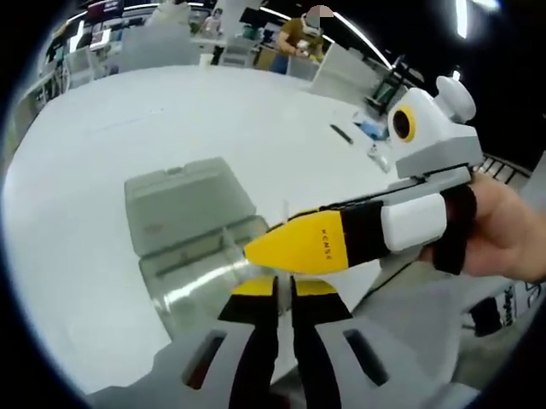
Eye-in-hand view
### In this picture, how far from the camera is the spot at pixel [411, 243]?
(A) 0.065 m (B) 0.032 m
A

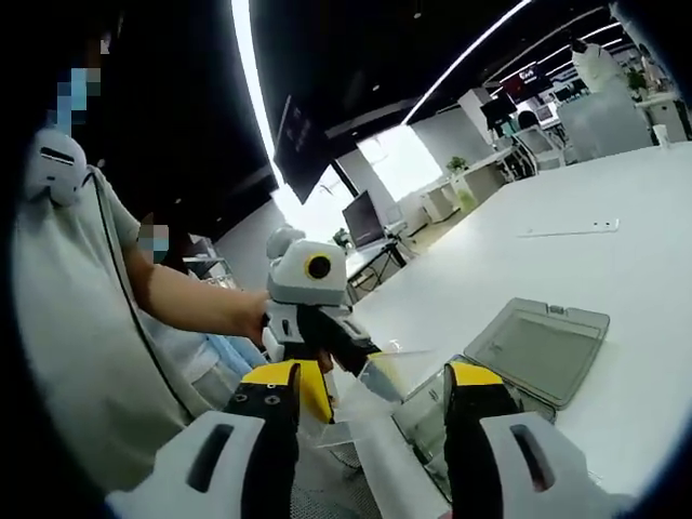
### In this picture, how far from the camera is the spot at pixel [355, 338]?
(A) 0.602 m (B) 0.196 m (C) 0.344 m
B

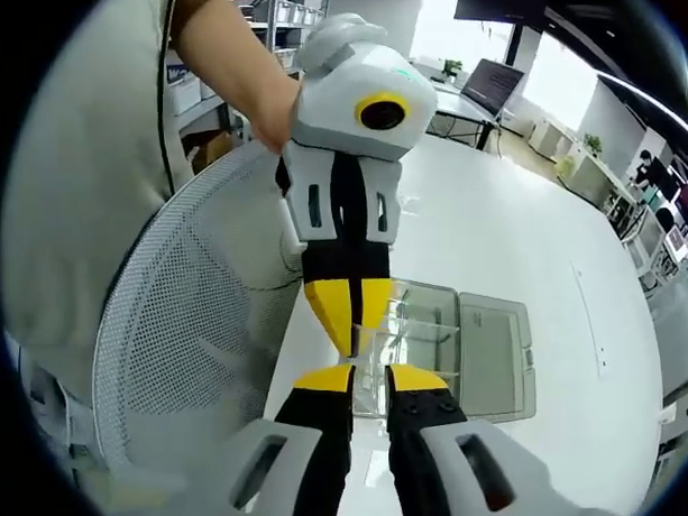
### In this picture, how far from the camera is the spot at pixel [366, 326]?
(A) 0.194 m (B) 0.131 m
B

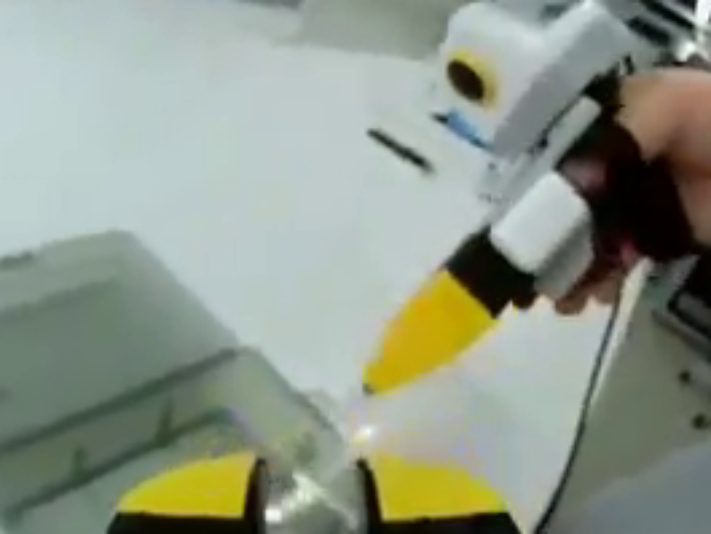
### In this picture, how far from the camera is the spot at pixel [1, 140]?
(A) 0.216 m (B) 0.433 m
B

